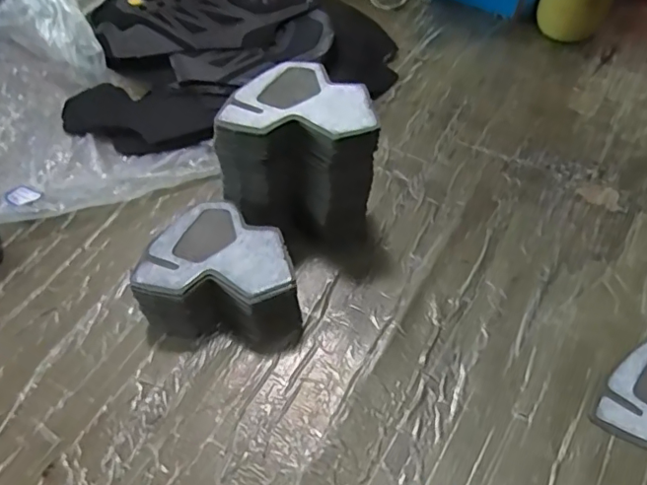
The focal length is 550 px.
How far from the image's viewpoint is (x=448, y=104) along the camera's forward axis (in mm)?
614

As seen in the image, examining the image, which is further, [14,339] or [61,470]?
[14,339]

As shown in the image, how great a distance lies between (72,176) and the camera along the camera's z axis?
0.560 metres

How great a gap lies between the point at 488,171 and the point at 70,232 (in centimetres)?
41.8

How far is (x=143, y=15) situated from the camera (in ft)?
2.013

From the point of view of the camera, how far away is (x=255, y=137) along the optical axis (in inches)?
16.87

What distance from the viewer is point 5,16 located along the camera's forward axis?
63.7 cm

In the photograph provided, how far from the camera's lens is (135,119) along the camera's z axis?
23.26 inches

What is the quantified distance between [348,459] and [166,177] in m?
0.320

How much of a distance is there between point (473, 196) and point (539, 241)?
0.246ft

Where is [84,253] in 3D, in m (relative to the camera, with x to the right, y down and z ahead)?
(-0.224, 0.011, 0.515)

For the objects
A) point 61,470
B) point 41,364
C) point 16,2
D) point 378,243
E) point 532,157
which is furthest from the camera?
point 16,2

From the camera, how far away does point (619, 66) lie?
634mm

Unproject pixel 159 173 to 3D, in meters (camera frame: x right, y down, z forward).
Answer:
(-0.164, -0.068, 0.548)

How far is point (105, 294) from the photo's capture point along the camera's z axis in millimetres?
493

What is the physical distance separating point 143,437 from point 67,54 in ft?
1.340

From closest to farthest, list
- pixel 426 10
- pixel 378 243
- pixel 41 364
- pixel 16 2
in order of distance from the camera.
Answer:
pixel 41 364 → pixel 378 243 → pixel 16 2 → pixel 426 10

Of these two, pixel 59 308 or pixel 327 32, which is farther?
pixel 327 32

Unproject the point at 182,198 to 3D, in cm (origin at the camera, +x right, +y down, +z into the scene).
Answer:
(-14.1, -4.4, 55.2)

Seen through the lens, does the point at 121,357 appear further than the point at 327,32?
No

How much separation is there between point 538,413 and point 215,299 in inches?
10.65

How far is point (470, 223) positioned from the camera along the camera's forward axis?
20.69 inches

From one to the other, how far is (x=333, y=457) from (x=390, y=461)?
0.042 meters
